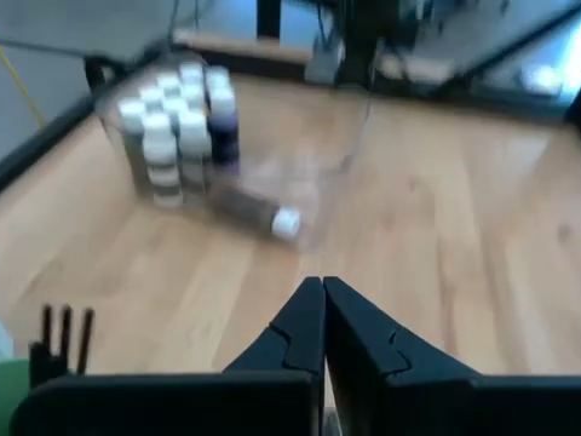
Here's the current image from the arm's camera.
The depth of point (253, 234) is 16.6 in.
Behind point (309, 187), at a greater camera distance, sits point (494, 64), by 5.4 in.
Point (29, 208) lies at roughly 16.8 in from the camera.
The image puts point (4, 296) at a depth of 13.5 in.
Relative to the camera, point (438, 98) sits at a depth of 26.5 in.
